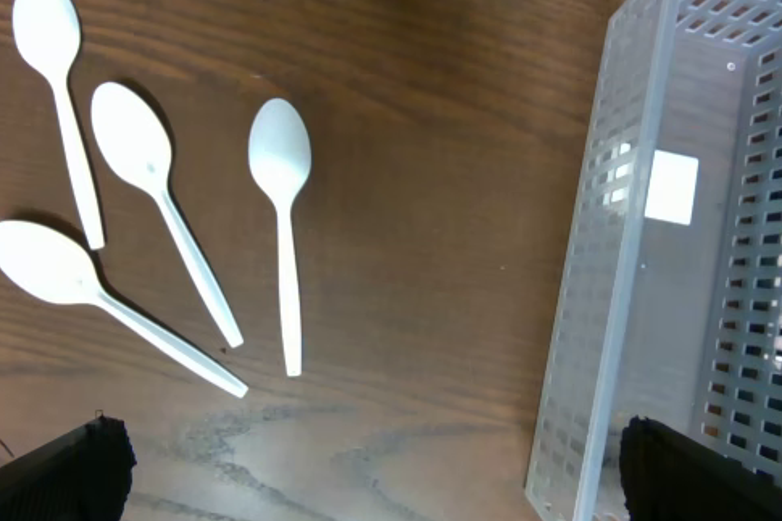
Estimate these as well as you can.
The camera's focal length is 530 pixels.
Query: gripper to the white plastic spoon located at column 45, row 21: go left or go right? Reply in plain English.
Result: With respect to the fingers, the white plastic spoon located at column 45, row 21 is located on the left.
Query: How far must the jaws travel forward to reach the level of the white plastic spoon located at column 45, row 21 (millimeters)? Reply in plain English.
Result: To be level with the white plastic spoon located at column 45, row 21, the gripper must still advance 269 mm.
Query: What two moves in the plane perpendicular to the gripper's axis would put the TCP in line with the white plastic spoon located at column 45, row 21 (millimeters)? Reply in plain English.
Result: The alignment correction needed for the white plastic spoon located at column 45, row 21 in the gripper's frame is 193 mm left and 65 mm up.
